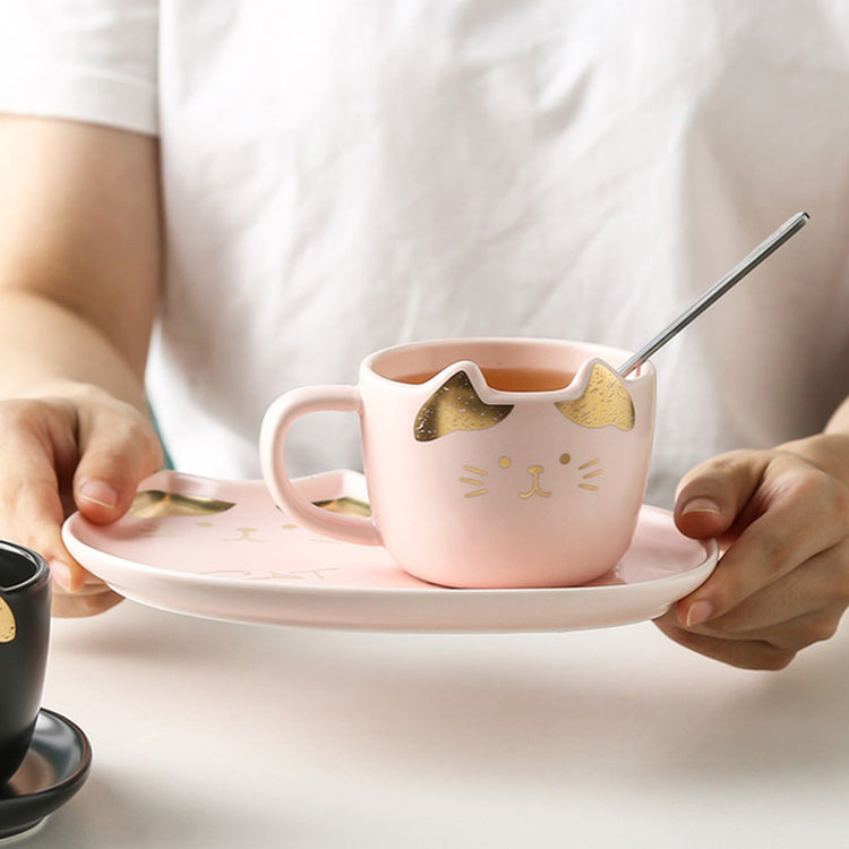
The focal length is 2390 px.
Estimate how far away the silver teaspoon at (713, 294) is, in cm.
73.9
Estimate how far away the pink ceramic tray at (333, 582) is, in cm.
73.7
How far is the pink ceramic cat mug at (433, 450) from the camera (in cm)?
71.6
